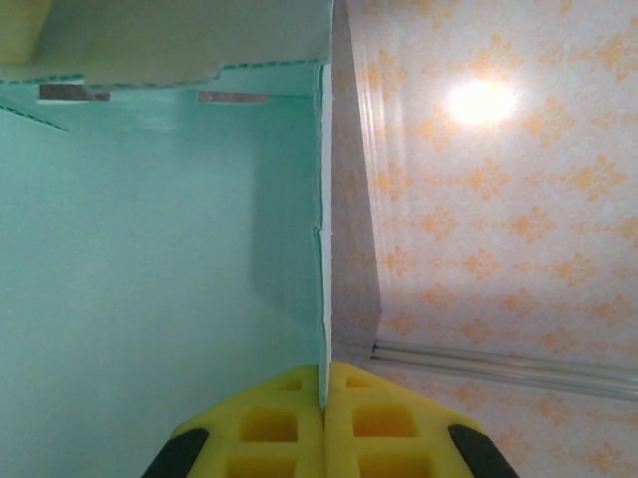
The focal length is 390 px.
distance from the spot at (510, 374) to the paper box at pixel (151, 259) is roughly 26.7 inches
The range from the camera to the paper box at pixel (151, 259) is 5.3 inches.
Of the pair the spot at (158, 309) and the patterned wall at pixel (498, 220), the one farther out is the patterned wall at pixel (498, 220).
